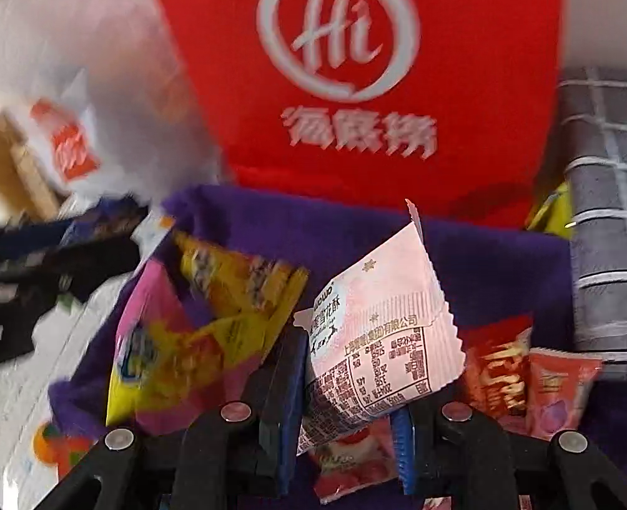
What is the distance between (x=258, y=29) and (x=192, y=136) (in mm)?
137

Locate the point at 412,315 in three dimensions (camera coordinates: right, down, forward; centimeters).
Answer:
(2.0, 1.3, 7.8)

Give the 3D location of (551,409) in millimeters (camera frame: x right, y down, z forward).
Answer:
(107, 73, 142)

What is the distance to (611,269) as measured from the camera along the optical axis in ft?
0.518

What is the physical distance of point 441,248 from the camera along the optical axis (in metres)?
0.233

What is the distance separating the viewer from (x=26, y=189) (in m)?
0.705

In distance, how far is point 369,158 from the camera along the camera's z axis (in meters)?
0.231

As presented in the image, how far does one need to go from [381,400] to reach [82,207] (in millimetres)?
440

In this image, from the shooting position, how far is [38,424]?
0.786ft

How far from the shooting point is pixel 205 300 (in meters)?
0.228

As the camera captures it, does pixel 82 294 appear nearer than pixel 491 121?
Yes

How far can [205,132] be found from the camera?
0.996 feet

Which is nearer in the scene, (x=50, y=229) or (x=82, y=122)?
(x=50, y=229)

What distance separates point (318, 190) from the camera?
27.3 cm

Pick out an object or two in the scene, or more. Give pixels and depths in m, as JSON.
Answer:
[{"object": "pale pink snack packet", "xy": [383, 340], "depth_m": 0.079}]

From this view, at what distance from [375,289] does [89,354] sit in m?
0.227

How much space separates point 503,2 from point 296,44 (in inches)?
4.25

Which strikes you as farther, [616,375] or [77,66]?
[77,66]
